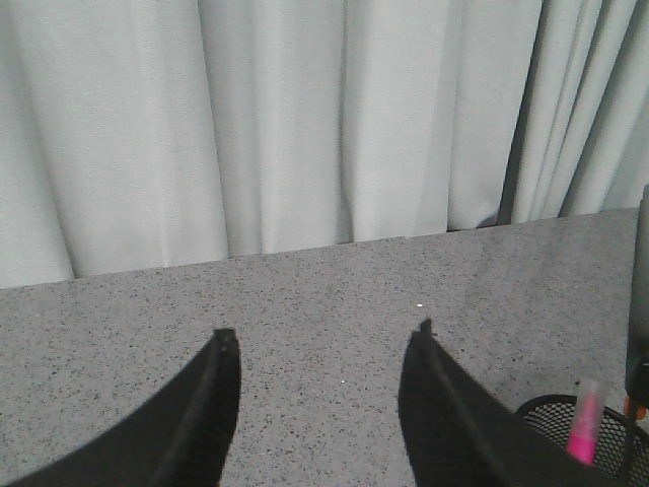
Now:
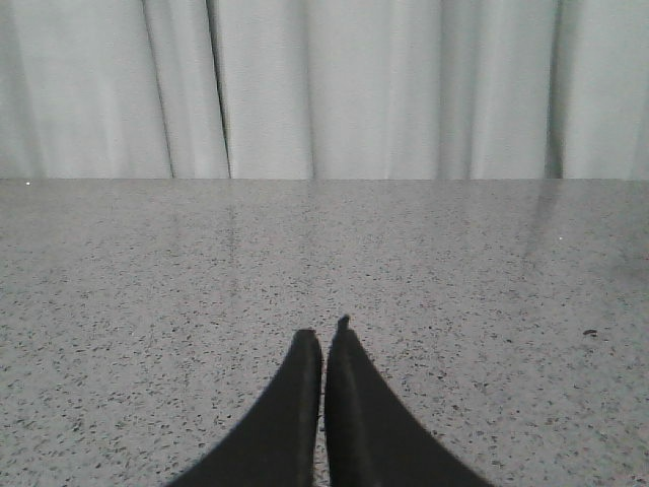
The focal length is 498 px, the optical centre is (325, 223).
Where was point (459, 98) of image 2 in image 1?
[241, 173]
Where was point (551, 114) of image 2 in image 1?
[339, 177]
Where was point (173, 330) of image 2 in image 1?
out of view
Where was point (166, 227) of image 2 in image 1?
out of view
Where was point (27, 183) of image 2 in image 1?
out of view
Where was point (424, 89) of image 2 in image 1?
[196, 177]
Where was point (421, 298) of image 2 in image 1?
out of view
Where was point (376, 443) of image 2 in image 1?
on the gripper
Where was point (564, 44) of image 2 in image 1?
[347, 112]
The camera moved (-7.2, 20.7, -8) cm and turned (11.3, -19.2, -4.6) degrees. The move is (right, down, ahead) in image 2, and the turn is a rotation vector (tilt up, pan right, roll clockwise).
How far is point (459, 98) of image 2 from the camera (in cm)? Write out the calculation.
Same point in image 1: (241, 173)
Lens distortion: small
Corrected for the turn = (241, 173) rotated by (-11.3, 19.2, 4.6) degrees = (410, 273)
Disparity in y = 273 - 98 = 175 px
Pixels from centre = 273 - 223 = 50 px
Depth = (focal length * move down - pixels from centre * move ahead) / disparity = (498 * 20.7 - 50 * (-8)) / 175 = (10308.6 - (-400)) / 175 = 10708.6 / 175 = 61.2 cm
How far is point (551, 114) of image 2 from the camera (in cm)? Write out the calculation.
Same point in image 1: (339, 177)
Lens distortion: small
Corrected for the turn = (339, 177) rotated by (-11.3, 19.2, 4.6) degrees = (515, 285)
Disparity in y = 285 - 114 = 171 px
Pixels from centre = 285 - 223 = 62 px
Depth = (focal length * move down - pixels from centre * move ahead) / disparity = (498 * 20.7 - 62 * (-8)) / 171 = (10308.6 - (-496)) / 171 = 10804.6 / 171 = 63.2 cm
